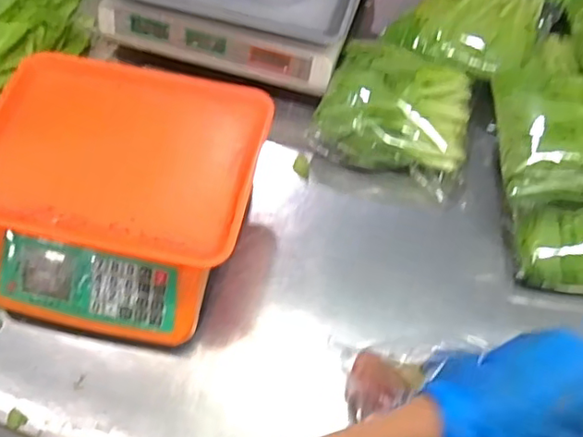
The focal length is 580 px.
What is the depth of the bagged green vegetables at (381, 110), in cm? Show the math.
Opposite edges: (316, 107), (466, 159)
True size ≈ 20.7 cm
Size in the image = sqrt((466 - 316)^2 + (159 - 107)^2) = 159 px
Distance from the camera = focal length * true size / size in the image = 580 * 20.7 / 159 = 75.5 cm
